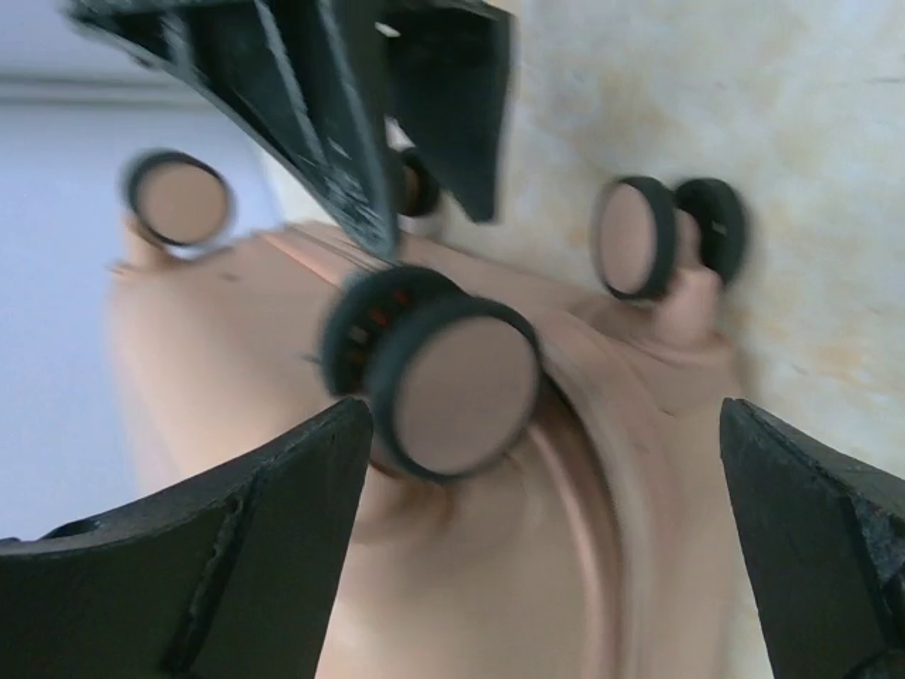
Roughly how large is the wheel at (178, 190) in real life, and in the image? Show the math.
Physical size ~ 5.6 cm
Edges: (178, 152), (178, 245)
Size in the image = 245 - 152 = 93 px
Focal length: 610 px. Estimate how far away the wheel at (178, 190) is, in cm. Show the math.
Depth = focal length * physical size / size in the image = 610 * 5.6 / 93 = 36.7 cm
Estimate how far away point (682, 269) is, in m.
0.25
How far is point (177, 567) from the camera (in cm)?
7.2
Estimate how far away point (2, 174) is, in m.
0.61
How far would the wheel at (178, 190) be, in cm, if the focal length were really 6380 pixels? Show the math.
Depth = focal length * physical size / size in the image = 6380 * 5.6 / 93 = 384.2 cm
